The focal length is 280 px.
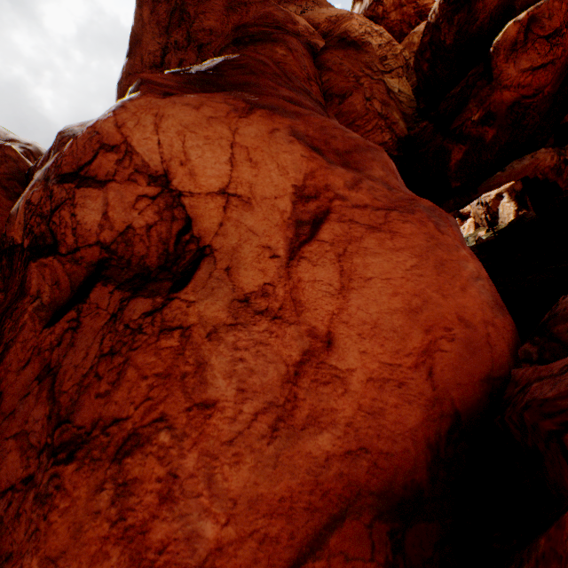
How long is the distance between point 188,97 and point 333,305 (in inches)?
303

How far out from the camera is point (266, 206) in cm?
758

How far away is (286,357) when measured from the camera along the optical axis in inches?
228

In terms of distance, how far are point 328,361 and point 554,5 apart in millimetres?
19403

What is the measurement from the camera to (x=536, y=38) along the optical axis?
44.7 ft

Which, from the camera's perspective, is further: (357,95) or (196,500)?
(357,95)

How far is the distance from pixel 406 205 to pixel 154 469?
8836 millimetres

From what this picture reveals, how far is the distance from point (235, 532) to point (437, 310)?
626 centimetres

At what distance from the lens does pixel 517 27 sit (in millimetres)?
13555

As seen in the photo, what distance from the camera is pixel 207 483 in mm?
4812

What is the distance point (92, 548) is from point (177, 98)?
414 inches

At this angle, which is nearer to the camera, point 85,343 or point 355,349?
point 355,349

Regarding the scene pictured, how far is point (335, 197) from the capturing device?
7.77m

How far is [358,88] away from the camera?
20578 millimetres

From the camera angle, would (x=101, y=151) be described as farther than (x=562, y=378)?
Yes

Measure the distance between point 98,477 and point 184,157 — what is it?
288 inches

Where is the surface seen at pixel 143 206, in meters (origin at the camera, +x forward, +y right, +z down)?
(7.59, -3.76, -2.08)

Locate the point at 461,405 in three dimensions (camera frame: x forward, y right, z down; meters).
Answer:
(6.52, 4.06, 2.78)

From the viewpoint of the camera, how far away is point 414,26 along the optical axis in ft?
94.4

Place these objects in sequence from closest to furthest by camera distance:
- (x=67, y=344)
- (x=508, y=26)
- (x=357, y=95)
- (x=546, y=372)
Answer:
(x=546, y=372) → (x=67, y=344) → (x=508, y=26) → (x=357, y=95)

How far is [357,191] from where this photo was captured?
807cm

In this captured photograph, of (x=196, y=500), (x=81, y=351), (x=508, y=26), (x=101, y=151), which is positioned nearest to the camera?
(x=196, y=500)

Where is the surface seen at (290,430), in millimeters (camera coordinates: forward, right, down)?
(5445, 128, 2816)
